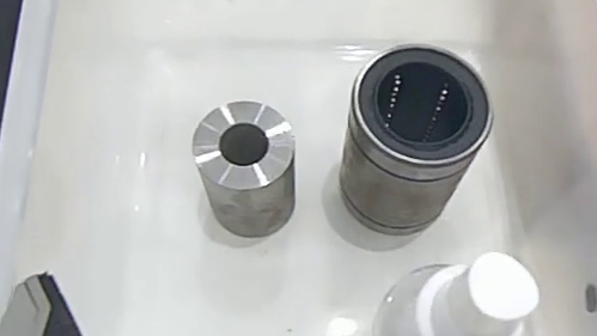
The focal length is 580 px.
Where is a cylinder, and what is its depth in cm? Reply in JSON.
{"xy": [420, 115], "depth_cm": 23.0}
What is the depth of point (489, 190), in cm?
27.7
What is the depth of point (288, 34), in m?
0.285
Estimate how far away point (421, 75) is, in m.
0.217
